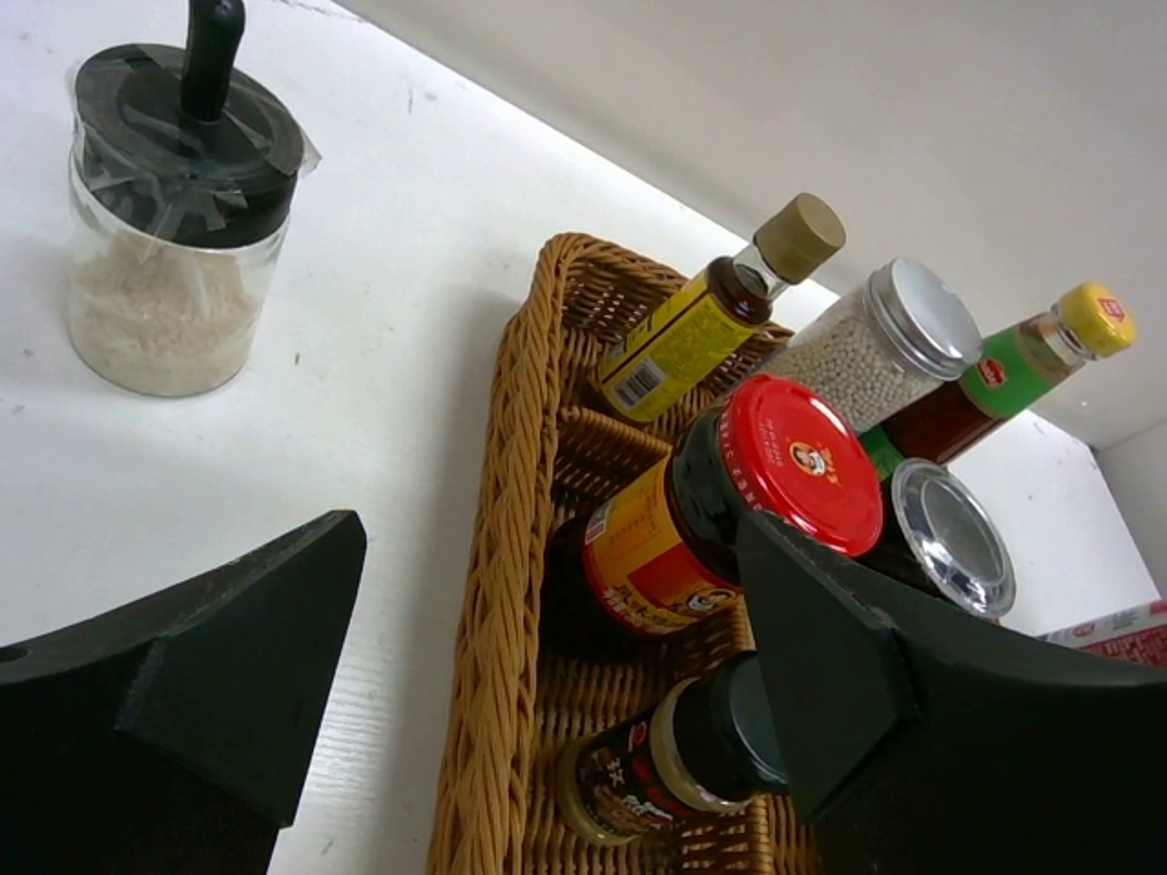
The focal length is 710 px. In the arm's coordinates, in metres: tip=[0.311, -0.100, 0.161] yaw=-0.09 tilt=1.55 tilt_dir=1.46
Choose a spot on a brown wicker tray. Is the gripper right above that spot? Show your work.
Brown wicker tray: at (487, 837)
Where the gripper would land: (336, 715)
Offset right in the picture ≈ 0.033 m
Offset up in the picture ≈ -0.044 m
Picture right, in the arm's axes = (cos(yaw), sin(yaw)) = (cos(-0.09), sin(-0.09)) = (0.996, -0.090)
Picture up, in the arm's axes = (-sin(yaw), cos(yaw)) = (0.090, 0.996)
Move = offset right * picture right + offset up * picture up = 0.033 * (0.996, -0.090) + (-0.044) * (0.090, 0.996) = (0.029, -0.047) m
Target = tip + move = (0.311, -0.100) + (0.029, -0.047) = (0.340, -0.147) m
Length of the move = sqrt(0.029^2 + (-0.047)^2) = 0.055 m
Lined up (within 0.02 m)? 0.055 >= 0.02, so no
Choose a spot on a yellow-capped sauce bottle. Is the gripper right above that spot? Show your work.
Yellow-capped sauce bottle: at (722, 305)
Where the gripper would land: (336, 715)
Offset right in the picture ≈ 0.103 m
Offset up in the picture ≈ 0.162 m
Picture right, in the arm's axes = (cos(yaw), sin(yaw)) = (cos(-0.09), sin(-0.09)) = (0.996, -0.090)
Picture up, in the arm's axes = (-sin(yaw), cos(yaw)) = (0.090, 0.996)
Move = offset right * picture right + offset up * picture up = 0.103 * (0.996, -0.090) + 0.162 * (0.090, 0.996) = (0.117, 0.152) m
Target = tip + move = (0.311, -0.100) + (0.117, 0.152) = (0.428, 0.052) m
Length of the move = sqrt(0.117^2 + 0.152^2) = 0.192 m
Lined up (within 0.02 m)? 0.192 >= 0.02, so no
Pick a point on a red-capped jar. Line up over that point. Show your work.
Red-capped jar: at (639, 569)
Where the gripper would land: (336, 715)
Offset right in the picture ≈ 0.076 m
Offset up in the picture ≈ 0.042 m
Picture right, in the arm's axes = (cos(yaw), sin(yaw)) = (cos(-0.09), sin(-0.09)) = (0.996, -0.090)
Picture up, in the arm's axes = (-sin(yaw), cos(yaw)) = (0.090, 0.996)
Move = offset right * picture right + offset up * picture up = 0.076 * (0.996, -0.090) + 0.042 * (0.090, 0.996) = (0.079, 0.035) m
Target = tip + move = (0.311, -0.100) + (0.079, 0.035) = (0.390, -0.065) m
Length of the move = sqrt(0.079^2 + 0.035^2) = 0.086 m
Lined up before moving (within 0.02 m)? 0.086 >= 0.02, so no
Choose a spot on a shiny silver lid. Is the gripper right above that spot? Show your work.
Shiny silver lid: at (921, 314)
Where the gripper would land: (336, 715)
Offset right in the picture ≈ 0.169 m
Offset up in the picture ≈ 0.149 m
Picture right, in the arm's axes = (cos(yaw), sin(yaw)) = (cos(-0.09), sin(-0.09)) = (0.996, -0.090)
Picture up, in the arm's axes = (-sin(yaw), cos(yaw)) = (0.090, 0.996)
Move = offset right * picture right + offset up * picture up = 0.169 * (0.996, -0.090) + 0.149 * (0.090, 0.996) = (0.182, 0.133) m
Target = tip + move = (0.311, -0.100) + (0.182, 0.133) = (0.493, 0.033) m
Length of the move = sqrt(0.182^2 + 0.133^2) = 0.225 m
Lined up (within 0.02 m)? 0.225 >= 0.02, so no
